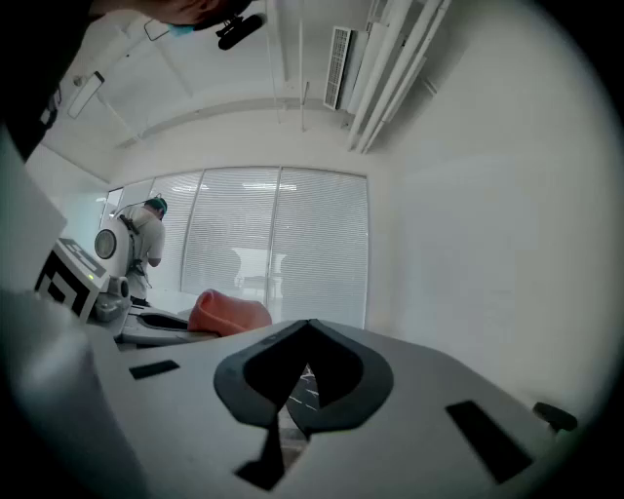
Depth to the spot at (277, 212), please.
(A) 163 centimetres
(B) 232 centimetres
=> A
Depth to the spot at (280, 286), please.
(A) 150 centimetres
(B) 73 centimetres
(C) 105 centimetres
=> A
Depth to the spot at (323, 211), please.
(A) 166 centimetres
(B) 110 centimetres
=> A
